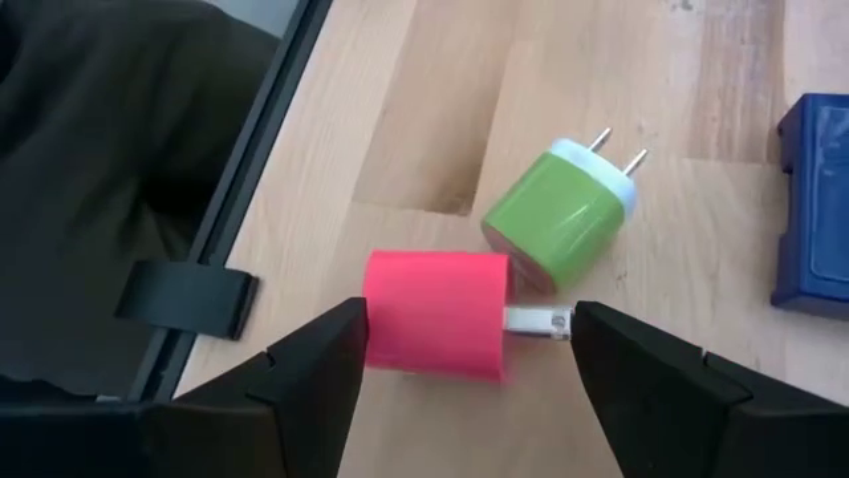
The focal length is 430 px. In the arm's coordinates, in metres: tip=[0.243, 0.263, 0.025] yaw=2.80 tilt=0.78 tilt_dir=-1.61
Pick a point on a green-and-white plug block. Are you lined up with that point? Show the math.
Green-and-white plug block: at (557, 211)
Going straight down, the gripper lands at: (469, 313)
Offset right in the picture ≈ 0.025 m
Offset up in the picture ≈ 0.024 m
Picture right, in the arm's axes = (cos(yaw), sin(yaw)) = (cos(2.80), sin(2.80)) = (-0.942, 0.335)
Picture up, in the arm's axes = (-sin(yaw), cos(yaw)) = (-0.335, -0.942)
Move = offset right × picture right + offset up × picture up = 0.025 × (-0.942, 0.335) + 0.024 × (-0.335, -0.942) = (-0.032, -0.014) m
Target = tip + move = (0.243, 0.263) + (-0.032, -0.014) = (0.211, 0.249) m
Distance to move = √((-0.032)² + (-0.014)²) = 0.035 m
Lined up (within 0.02 m)? 0.035 ≥ 0.02, so no
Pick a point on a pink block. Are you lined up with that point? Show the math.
Pink block: at (438, 316)
Going straight down, the gripper lands at: (469, 313)
Offset right in the picture ≈ -0.008 m
Offset up in the picture ≈ -0.002 m
Picture right, in the arm's axes = (cos(yaw), sin(yaw)) = (cos(2.80), sin(2.80)) = (-0.942, 0.335)
Picture up, in the arm's axes = (-sin(yaw), cos(yaw)) = (-0.335, -0.942)
Move = offset right × picture right + offset up × picture up = -0.008 × (-0.942, 0.335) + (-0.002) × (-0.335, -0.942) = (0.008, -0.001) m
Target = tip + move = (0.243, 0.263) + (0.008, -0.001) = (0.251, 0.262) m
Distance to move = √(0.008² + (-0.001)²) = 0.008 m
Lined up (within 0.02 m)? 0.008 < 0.02, so yes
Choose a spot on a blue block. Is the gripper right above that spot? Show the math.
Blue block: at (811, 199)
Going straight down, the gripper lands at: (469, 313)
Offset right in the picture ≈ 0.087 m
Offset up in the picture ≈ 0.027 m
Picture right, in the arm's axes = (cos(yaw), sin(yaw)) = (cos(2.80), sin(2.80)) = (-0.942, 0.335)
Picture up, in the arm's axes = (-sin(yaw), cos(yaw)) = (-0.335, -0.942)
Move = offset right × picture right + offset up × picture up = 0.087 × (-0.942, 0.335) + 0.027 × (-0.335, -0.942) = (-0.091, 0.004) m
Target = tip + move = (0.243, 0.263) + (-0.091, 0.004) = (0.152, 0.267) m
Distance to move = √((-0.091)² + 0.004²) = 0.091 m
Lined up (within 0.02 m)? 0.091 ≥ 0.02, so no
